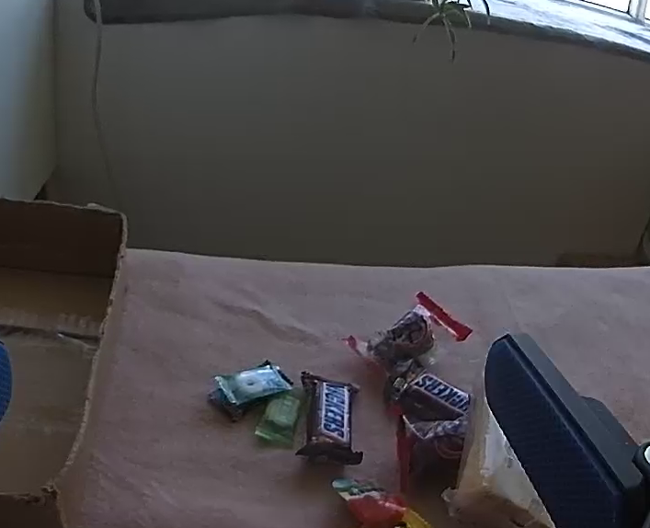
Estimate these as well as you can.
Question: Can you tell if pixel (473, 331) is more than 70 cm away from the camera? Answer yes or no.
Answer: no

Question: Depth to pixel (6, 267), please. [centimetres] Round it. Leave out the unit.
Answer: 42

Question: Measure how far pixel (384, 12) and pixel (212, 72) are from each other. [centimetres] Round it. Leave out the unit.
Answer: 27

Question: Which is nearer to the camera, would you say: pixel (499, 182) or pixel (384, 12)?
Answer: pixel (384, 12)

